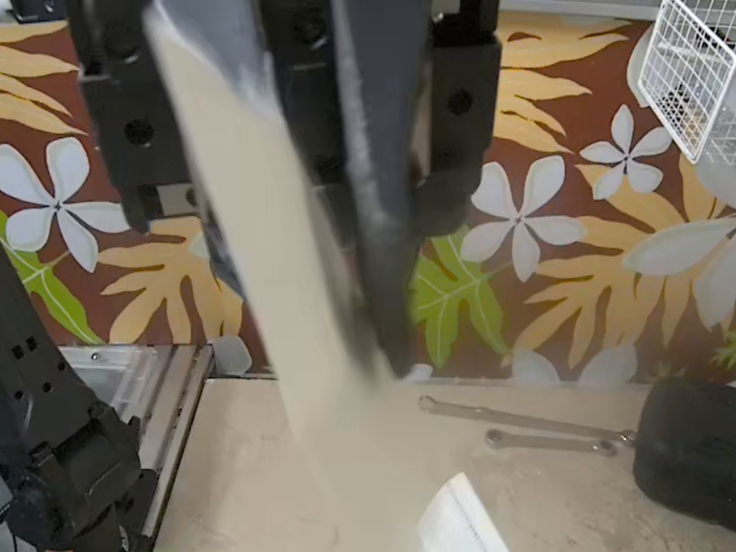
What's the distance to the spot at (639, 510) from the camera position?
=> 0.619 meters.
What's the distance to the spot at (340, 13) from the camera position?
=> 0.139 meters.
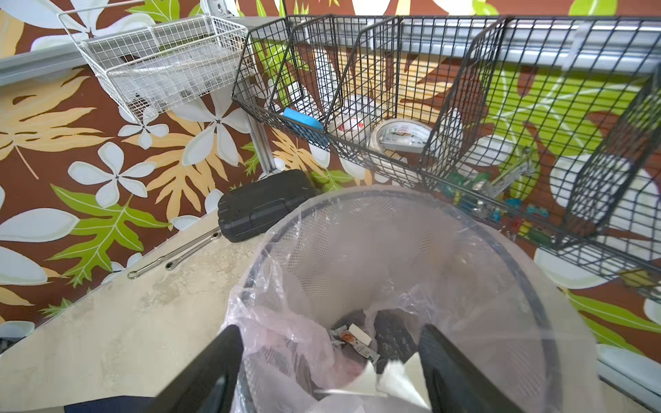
What's the distance to the spot at (149, 345) from the camera position?
=> 0.450 meters.
What's the distance to the spot at (162, 31) from the camera position?
=> 0.486 meters.
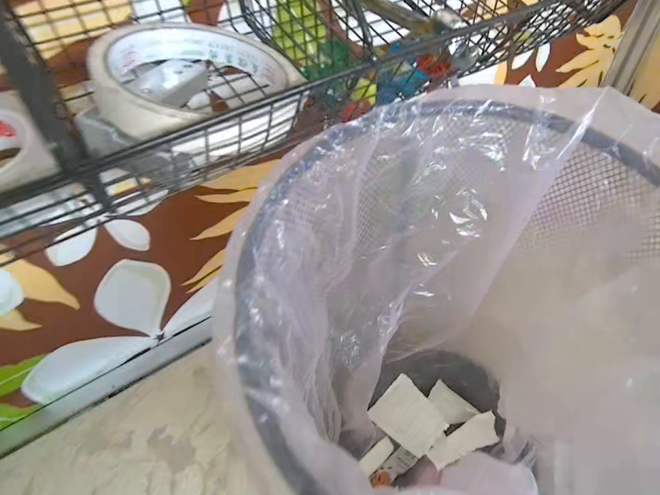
What's the distance to the spot at (376, 109) from the camera position?
=> 0.250 meters.
What's the distance to the spot at (591, 404) from the camera position?
=> 0.202 meters.
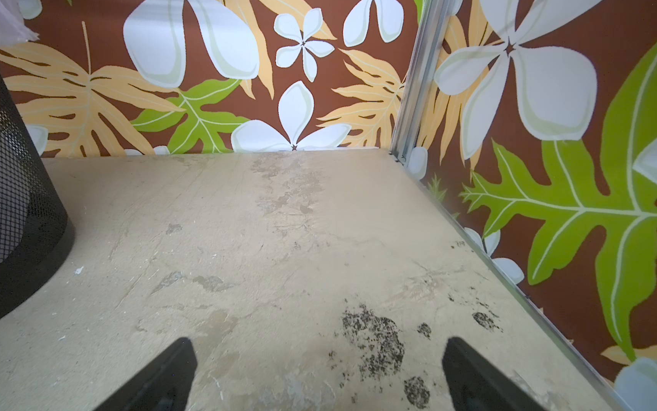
What's the distance to the spot at (300, 155) from the camera position?
=> 0.455 meters.
What's the distance to the spot at (547, 245) from the camera position?
=> 0.300 meters.
